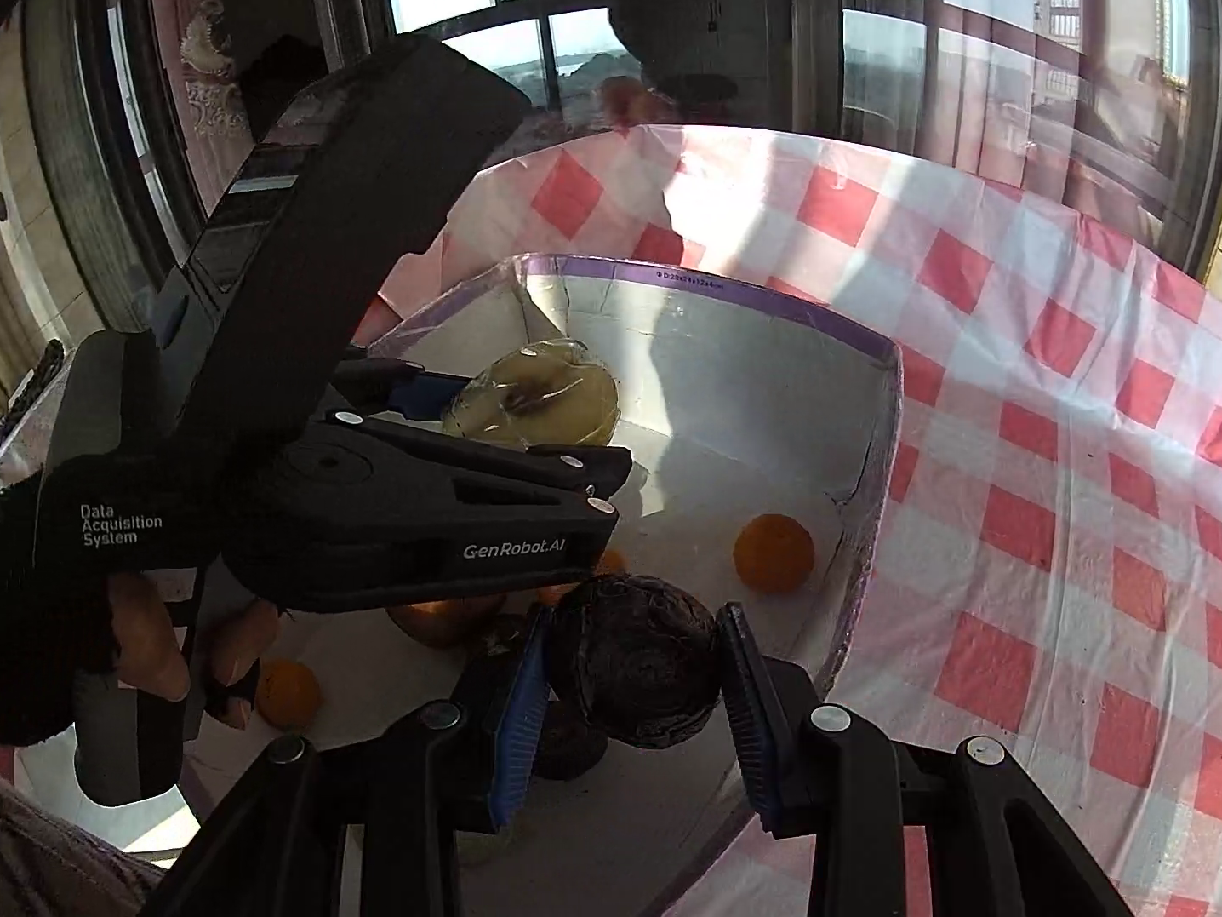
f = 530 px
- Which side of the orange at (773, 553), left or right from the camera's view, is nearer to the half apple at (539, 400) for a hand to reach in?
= left
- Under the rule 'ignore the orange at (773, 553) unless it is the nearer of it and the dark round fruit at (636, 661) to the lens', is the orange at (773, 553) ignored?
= yes
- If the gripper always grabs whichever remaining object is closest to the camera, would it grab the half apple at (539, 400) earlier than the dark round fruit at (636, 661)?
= no
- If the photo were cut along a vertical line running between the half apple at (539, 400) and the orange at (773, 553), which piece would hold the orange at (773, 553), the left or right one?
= right
